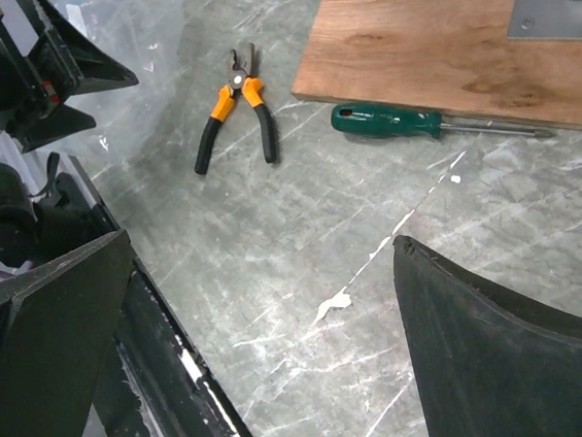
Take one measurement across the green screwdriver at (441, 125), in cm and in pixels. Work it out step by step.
Physical span ≈ 15.9 cm
Edge pixels: (331, 117), (553, 134)
Span in the image = √((553 - 331)² + (134 - 117)²) = 223 px
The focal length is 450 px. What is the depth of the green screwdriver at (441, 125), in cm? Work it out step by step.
Distance from the camera = focal length × physical span / span in the image = 450 × 15.9 / 223 = 32.1 cm
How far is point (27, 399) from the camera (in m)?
0.089
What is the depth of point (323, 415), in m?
0.329
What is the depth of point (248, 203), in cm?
41.9
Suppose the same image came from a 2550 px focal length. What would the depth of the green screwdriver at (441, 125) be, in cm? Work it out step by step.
Distance from the camera = focal length × physical span / span in the image = 2550 × 15.9 / 223 = 181.8 cm
